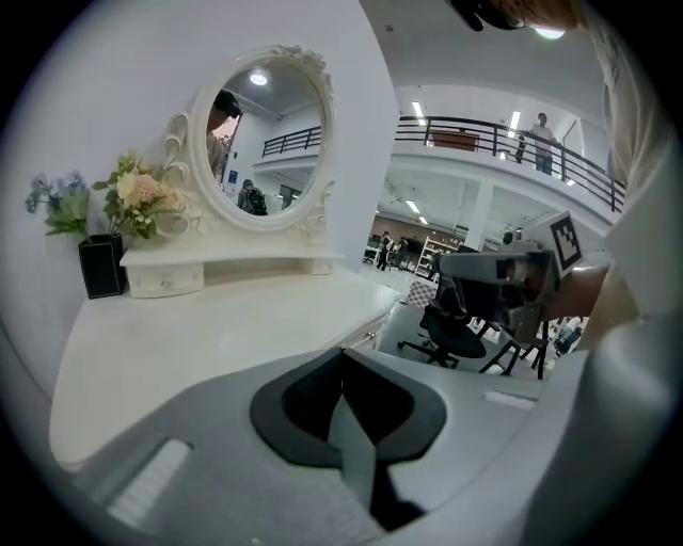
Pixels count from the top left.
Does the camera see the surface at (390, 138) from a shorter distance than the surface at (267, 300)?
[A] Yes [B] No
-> [B]
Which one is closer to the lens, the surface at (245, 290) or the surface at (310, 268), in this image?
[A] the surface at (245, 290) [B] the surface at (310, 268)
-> [A]
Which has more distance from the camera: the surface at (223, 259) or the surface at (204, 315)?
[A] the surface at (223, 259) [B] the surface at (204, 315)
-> [A]
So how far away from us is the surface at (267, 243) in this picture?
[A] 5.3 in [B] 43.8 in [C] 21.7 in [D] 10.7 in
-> [C]
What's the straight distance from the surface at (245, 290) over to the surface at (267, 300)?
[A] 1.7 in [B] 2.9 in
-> [B]
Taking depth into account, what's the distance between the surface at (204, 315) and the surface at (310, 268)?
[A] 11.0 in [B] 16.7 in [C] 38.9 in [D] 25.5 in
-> [B]
